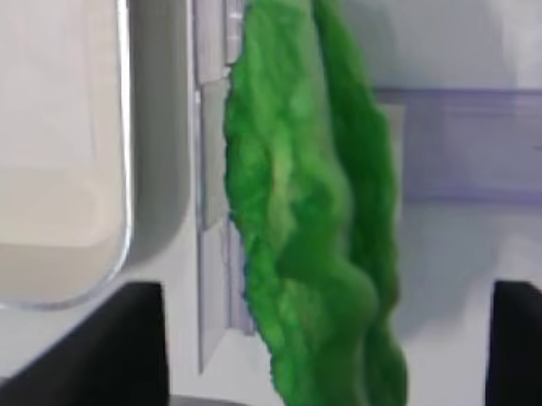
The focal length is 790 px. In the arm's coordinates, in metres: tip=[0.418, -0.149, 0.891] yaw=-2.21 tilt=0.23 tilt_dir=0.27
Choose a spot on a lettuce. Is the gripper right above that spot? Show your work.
Lettuce: pixel (309, 295)
Spot straight below the gripper: (325, 332)
Offset right in the image ≈ 0.000 m
Offset up in the image ≈ 0.010 m
Image right, in the arm's axes = (cos(yaw), sin(yaw)) = (cos(-2.21), sin(-2.21)) = (-0.597, -0.803)
Image up, in the arm's axes = (-sin(yaw), cos(yaw)) = (0.803, -0.597)
Move = offset right × image right + offset up × image up = 0.000 × (-0.597, -0.803) + 0.010 × (0.803, -0.597) = (0.008, -0.006) m
Target = tip + move = (0.418, -0.149) + (0.008, -0.006) = (0.426, -0.155) m
Distance to move = √(0.008² + (-0.006)²) = 0.010 m
Lined up (within 0.02 m)? 0.010 < 0.02, so yes
